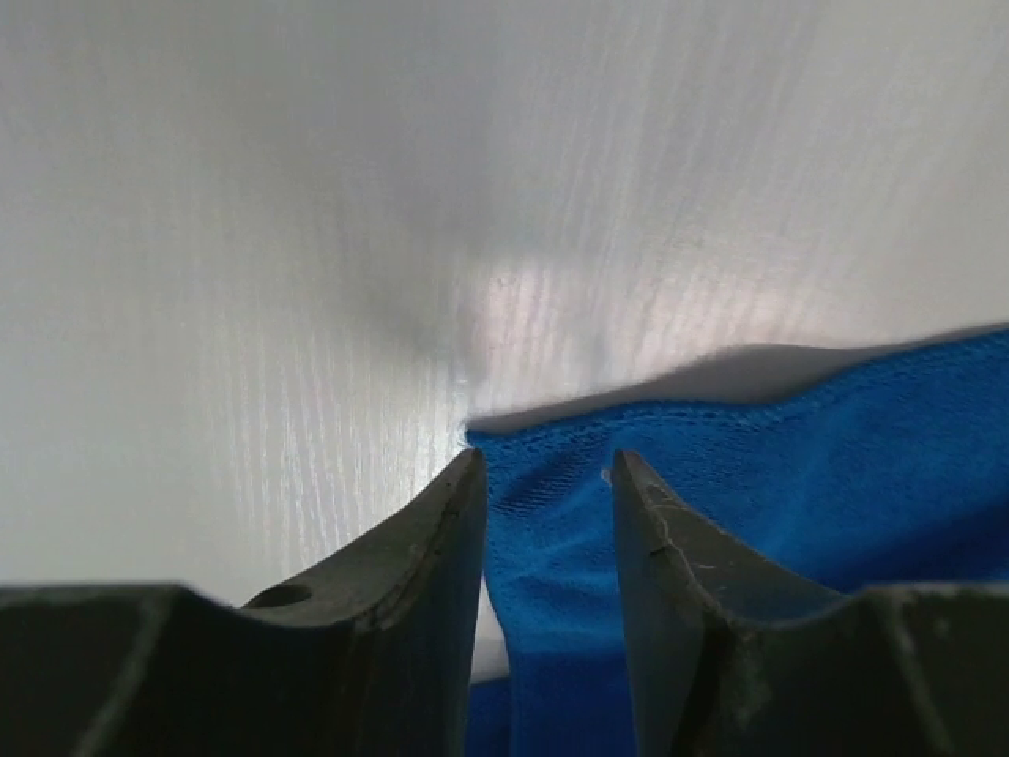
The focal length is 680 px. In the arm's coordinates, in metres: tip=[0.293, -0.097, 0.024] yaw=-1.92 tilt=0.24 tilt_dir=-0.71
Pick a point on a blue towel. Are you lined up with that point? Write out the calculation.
Blue towel: pixel (1005, 456)
Going straight down, the gripper lands at: (542, 411)
Error right in the picture ≈ 0.122 m
Error up in the picture ≈ -0.020 m
Picture right, in the arm's axes = (cos(yaw), sin(yaw)) = (cos(-1.92), sin(-1.92)) = (-0.342, -0.940)
Picture up, in the arm's axes = (-sin(yaw), cos(yaw)) = (0.940, -0.342)
Move = error right × picture right + error up × picture up = 0.122 × (-0.342, -0.940) + (-0.020) × (0.940, -0.342) = (-0.061, -0.108) m
Target = tip + move = (0.293, -0.097) + (-0.061, -0.108) = (0.232, -0.205) m
Distance to move = √((-0.061)² + (-0.108)²) = 0.124 m
Lined up (within 0.02 m)? 0.124 ≥ 0.02, so no
